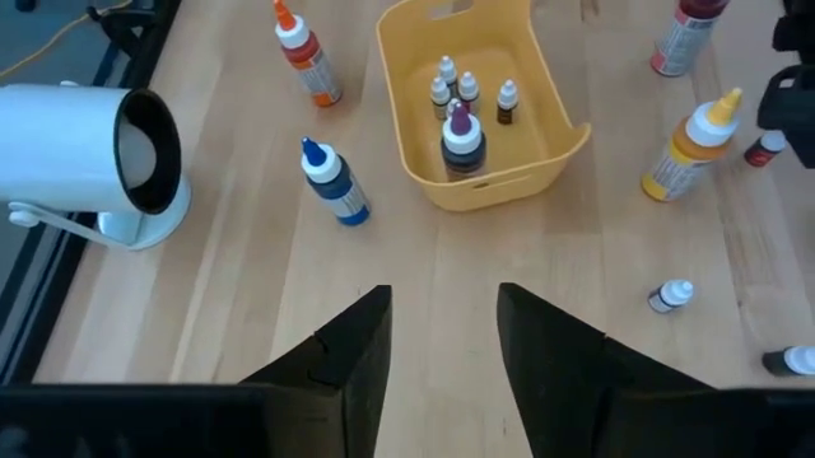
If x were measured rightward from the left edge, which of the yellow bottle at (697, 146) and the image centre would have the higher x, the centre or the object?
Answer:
The object
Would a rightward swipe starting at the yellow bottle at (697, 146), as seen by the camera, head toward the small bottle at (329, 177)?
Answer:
No
